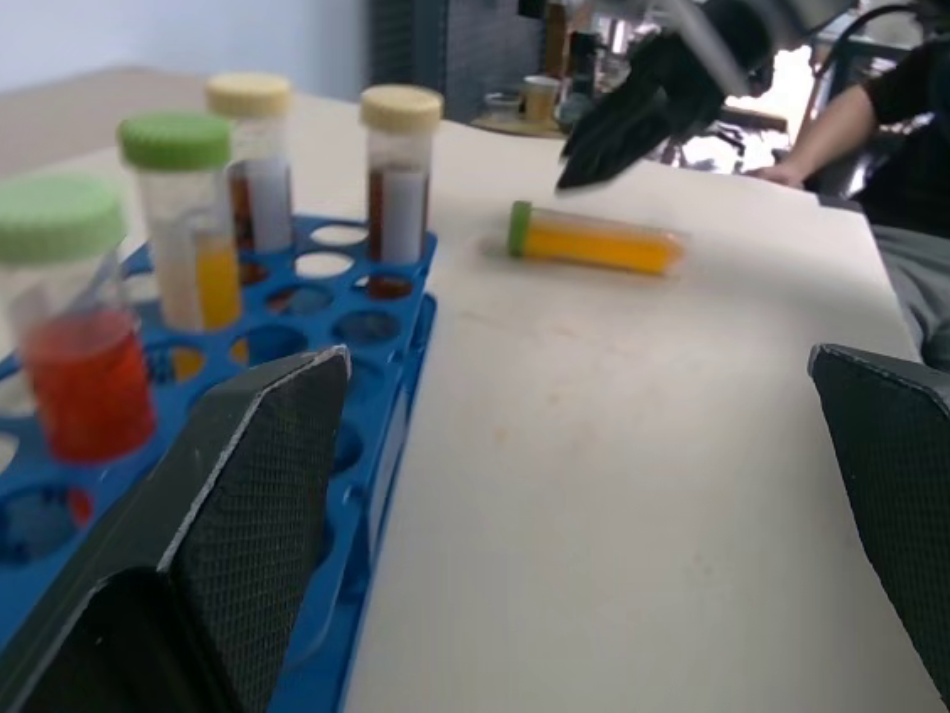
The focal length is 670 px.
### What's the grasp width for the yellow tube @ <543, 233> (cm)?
About 2.9 cm, judging by the image.

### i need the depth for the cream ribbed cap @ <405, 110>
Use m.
About 0.273 m.

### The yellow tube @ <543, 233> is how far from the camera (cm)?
I'd estimate 41.7 cm.

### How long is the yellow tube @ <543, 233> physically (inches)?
I'd put the yellow tube @ <543, 233> at 4.3 in.

